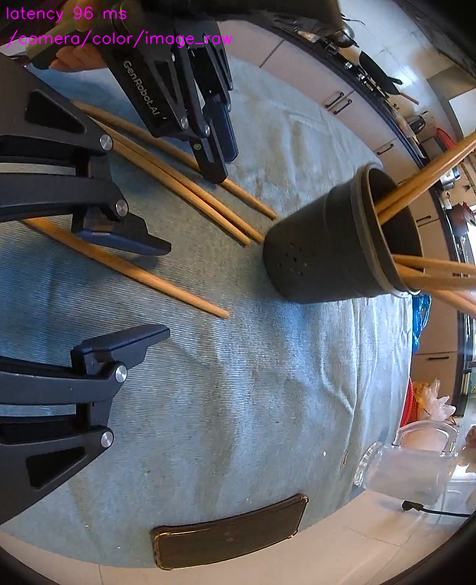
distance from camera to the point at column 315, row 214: 12 cm
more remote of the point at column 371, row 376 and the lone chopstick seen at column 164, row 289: The point at column 371, row 376
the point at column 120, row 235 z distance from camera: 8 cm
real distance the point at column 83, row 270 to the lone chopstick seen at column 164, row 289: 5 cm
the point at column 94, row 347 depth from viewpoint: 7 cm
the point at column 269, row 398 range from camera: 15 cm
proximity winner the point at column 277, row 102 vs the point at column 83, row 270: The point at column 83, row 270
